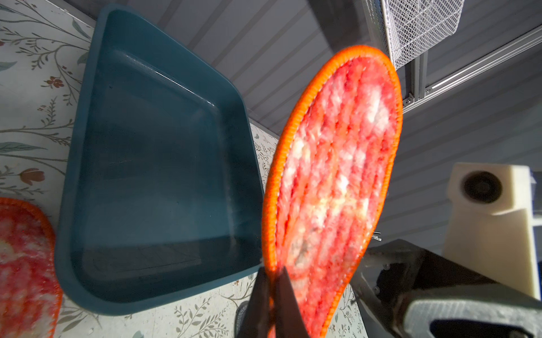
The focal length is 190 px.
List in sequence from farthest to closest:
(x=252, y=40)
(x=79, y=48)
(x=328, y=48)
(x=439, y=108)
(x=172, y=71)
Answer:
(x=439, y=108), (x=328, y=48), (x=252, y=40), (x=172, y=71), (x=79, y=48)

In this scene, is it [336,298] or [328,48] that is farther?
[328,48]

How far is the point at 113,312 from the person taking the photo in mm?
137

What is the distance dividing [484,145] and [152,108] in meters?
0.86

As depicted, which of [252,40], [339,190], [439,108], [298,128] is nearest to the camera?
[298,128]

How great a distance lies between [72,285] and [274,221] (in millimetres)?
152

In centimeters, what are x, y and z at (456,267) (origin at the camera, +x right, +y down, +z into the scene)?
(12.2, 6.1, 12.4)

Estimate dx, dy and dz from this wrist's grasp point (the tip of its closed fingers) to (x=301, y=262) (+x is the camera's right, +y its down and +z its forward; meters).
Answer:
(0.016, -0.004, 0.004)

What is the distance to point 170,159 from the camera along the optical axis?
29.2 cm

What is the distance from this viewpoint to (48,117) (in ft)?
0.67

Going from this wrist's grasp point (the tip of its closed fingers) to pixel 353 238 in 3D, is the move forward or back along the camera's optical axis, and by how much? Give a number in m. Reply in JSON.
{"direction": "forward", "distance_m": 0.027}

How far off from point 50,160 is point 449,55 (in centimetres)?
88.6

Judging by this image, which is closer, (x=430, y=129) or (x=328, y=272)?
(x=328, y=272)

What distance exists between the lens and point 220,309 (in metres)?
0.27

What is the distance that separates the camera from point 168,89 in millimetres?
341

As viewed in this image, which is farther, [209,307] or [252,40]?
[252,40]

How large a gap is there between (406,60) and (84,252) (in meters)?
0.56

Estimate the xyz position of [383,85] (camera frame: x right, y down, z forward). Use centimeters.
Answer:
(6.8, -4.7, 11.5)

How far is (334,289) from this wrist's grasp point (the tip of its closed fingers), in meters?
0.05

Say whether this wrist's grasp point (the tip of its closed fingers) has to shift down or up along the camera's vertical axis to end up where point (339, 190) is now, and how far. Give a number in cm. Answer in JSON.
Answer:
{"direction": "up", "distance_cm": 3.8}

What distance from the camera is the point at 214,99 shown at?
1.369ft

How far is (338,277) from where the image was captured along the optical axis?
0.12 m

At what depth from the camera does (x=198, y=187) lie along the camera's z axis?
0.32 m

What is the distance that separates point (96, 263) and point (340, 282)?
227 millimetres

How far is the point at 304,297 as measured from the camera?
0.10 metres

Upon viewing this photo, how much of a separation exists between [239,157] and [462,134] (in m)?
0.70

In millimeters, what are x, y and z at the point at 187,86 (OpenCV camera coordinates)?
(-165, -154, 378)
